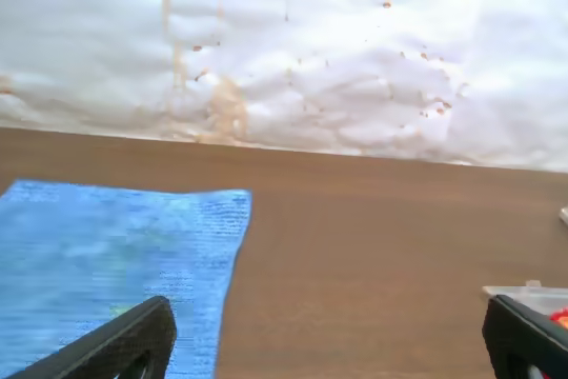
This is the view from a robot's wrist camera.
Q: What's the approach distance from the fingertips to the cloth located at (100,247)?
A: 19.7 centimetres
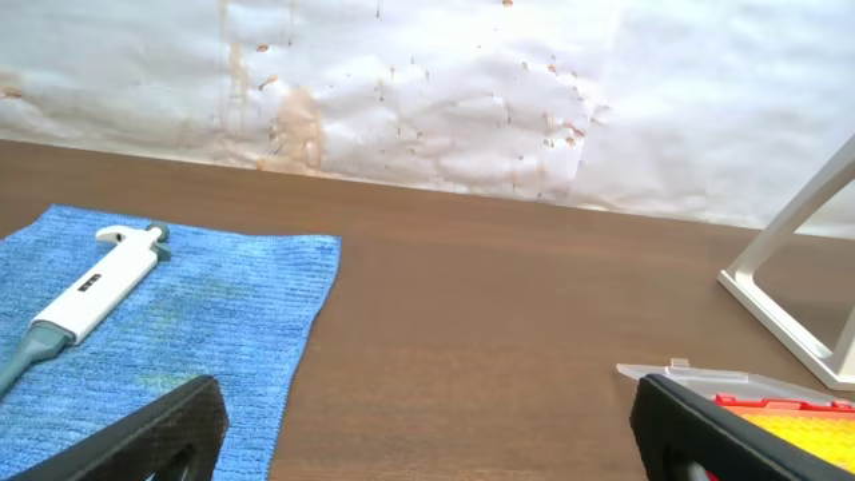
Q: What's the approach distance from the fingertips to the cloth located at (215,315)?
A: 19.7 centimetres
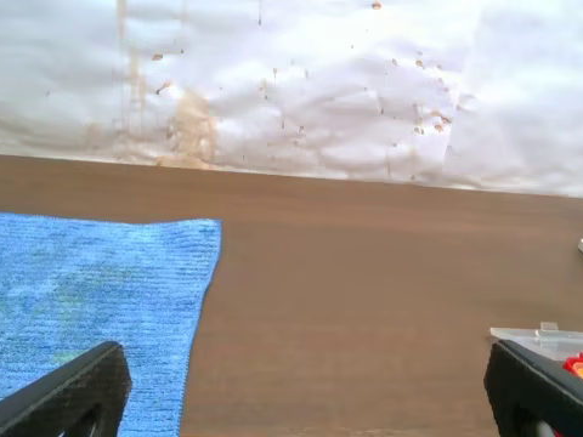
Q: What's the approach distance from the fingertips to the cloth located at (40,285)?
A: 19.8 centimetres
